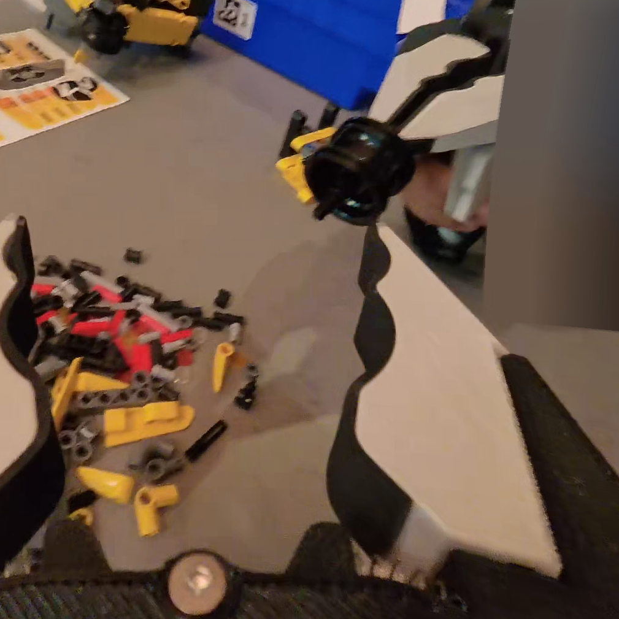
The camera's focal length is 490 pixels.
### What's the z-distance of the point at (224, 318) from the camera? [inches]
The depth is 9.8 in.

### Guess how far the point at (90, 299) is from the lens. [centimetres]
Its depth is about 22.6 cm.

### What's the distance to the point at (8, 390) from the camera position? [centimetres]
It's 7.1 cm away.

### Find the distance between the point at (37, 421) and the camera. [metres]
It's 0.068 m away.

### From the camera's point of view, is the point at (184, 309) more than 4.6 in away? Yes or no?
yes

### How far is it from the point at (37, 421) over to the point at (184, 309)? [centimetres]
Around 17.6 cm, point to point.

